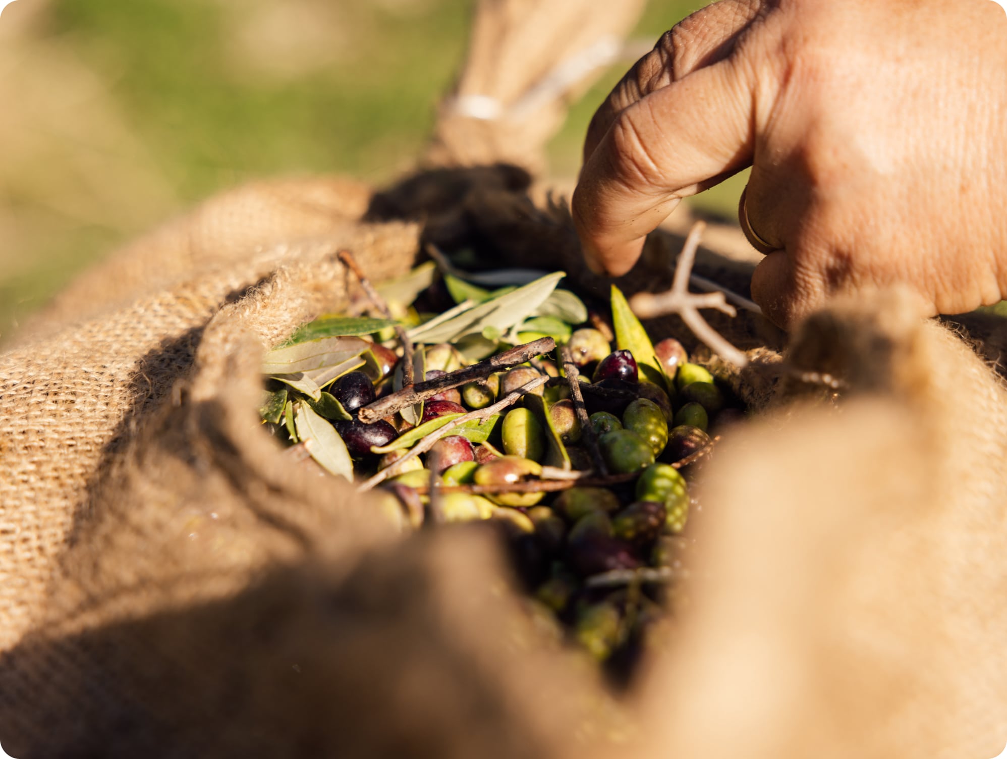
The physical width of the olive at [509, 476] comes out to 1.5cm.
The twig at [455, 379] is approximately 0.5cm in width.
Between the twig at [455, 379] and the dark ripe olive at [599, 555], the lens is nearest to the dark ripe olive.
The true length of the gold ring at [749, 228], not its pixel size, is 2.2cm.
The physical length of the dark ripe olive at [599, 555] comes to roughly 1.8cm.
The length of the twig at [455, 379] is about 6.6cm.
